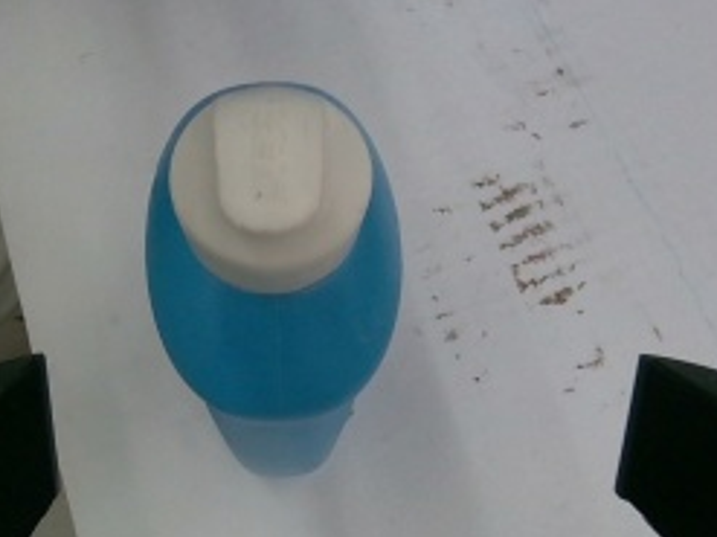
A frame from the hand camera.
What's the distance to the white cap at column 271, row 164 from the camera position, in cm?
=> Somewhere near 9.1 cm.
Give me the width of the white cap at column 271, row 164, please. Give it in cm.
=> I'd say 3.1 cm.
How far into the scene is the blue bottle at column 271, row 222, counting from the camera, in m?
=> About 0.089 m from the camera.
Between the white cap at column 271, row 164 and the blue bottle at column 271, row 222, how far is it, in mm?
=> Estimated: 9 mm.
